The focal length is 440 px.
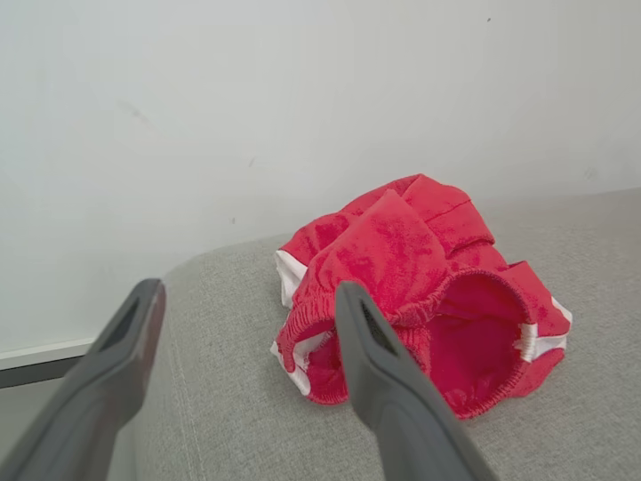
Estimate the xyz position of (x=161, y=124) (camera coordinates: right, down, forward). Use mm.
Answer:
(-215, -158, 565)

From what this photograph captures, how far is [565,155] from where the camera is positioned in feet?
2.908

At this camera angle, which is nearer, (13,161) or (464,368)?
(464,368)

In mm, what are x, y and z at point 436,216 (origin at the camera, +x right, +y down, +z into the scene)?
(72, -15, 291)

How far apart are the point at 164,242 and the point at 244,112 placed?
0.747 ft

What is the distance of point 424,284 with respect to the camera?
0.224 meters

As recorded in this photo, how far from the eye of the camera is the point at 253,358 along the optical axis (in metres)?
0.288

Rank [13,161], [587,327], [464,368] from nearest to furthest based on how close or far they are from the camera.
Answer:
[464,368] → [587,327] → [13,161]

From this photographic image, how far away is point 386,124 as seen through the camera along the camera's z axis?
2.310 ft

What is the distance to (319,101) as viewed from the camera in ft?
2.117

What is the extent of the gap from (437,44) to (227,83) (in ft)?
1.045

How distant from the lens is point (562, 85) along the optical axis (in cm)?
80.0

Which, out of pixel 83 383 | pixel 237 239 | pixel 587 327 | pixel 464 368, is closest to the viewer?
pixel 83 383

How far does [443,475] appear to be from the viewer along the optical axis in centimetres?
6.2

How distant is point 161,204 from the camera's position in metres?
0.612

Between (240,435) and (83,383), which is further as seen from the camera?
(240,435)

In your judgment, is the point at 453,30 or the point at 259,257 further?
the point at 453,30

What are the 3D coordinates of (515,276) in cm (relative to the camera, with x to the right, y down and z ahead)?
(11.0, 2.1, 26.5)

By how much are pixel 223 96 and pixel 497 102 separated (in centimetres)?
45.6

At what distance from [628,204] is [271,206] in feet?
1.463

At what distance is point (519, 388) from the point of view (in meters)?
0.250

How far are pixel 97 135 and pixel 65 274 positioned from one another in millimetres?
218

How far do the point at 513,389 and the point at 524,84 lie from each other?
659 mm
